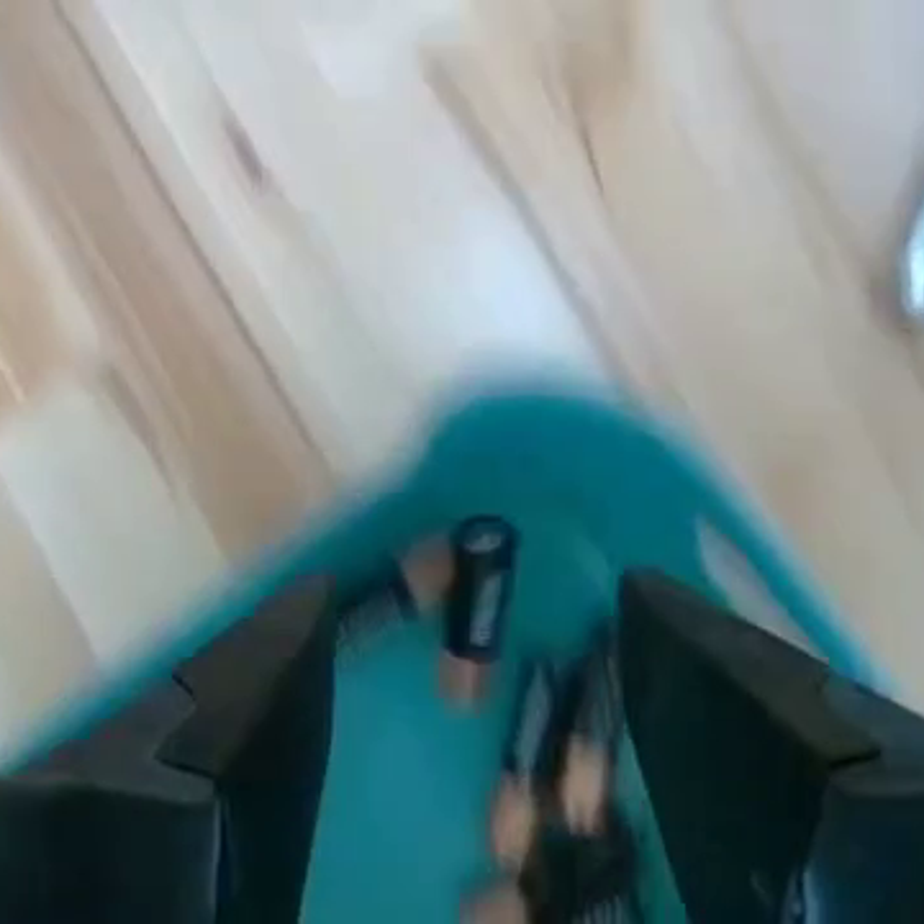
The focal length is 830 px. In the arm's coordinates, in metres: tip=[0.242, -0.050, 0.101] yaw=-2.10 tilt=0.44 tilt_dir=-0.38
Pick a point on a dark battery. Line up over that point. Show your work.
Dark battery: pixel (473, 589)
Spot straight below the gripper: (460, 573)
Gap right in the image ≈ 0.003 m
Gap up in the image ≈ -0.004 m
Image right, in the arm's axes = (cos(yaw), sin(yaw)) = (cos(-2.10), sin(-2.10)) = (-0.505, -0.863)
Image up, in the arm's axes = (-sin(yaw), cos(yaw)) = (0.863, -0.505)
Move = gap right · image right + gap up · image up = 0.003 · (-0.505, -0.863) + (-0.004) · (0.863, -0.505) = (-0.005, -0.001) m
Target = tip + move = (0.242, -0.050) + (-0.005, -0.001) = (0.237, -0.051) m
Length of the move = √((-0.005)² + (-0.001)²) = 0.005 m
Already lined up (within 0.02 m)? 0.005 < 0.02, so yes
